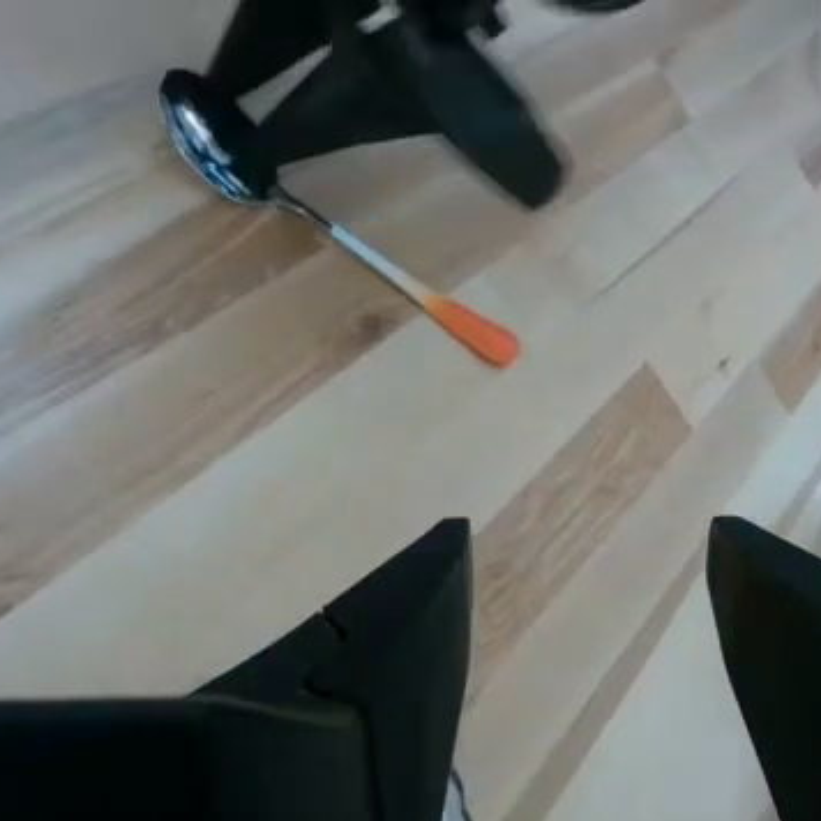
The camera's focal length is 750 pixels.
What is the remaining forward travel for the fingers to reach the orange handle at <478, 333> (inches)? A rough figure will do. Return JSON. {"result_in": 9}
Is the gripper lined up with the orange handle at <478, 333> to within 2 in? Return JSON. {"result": true}
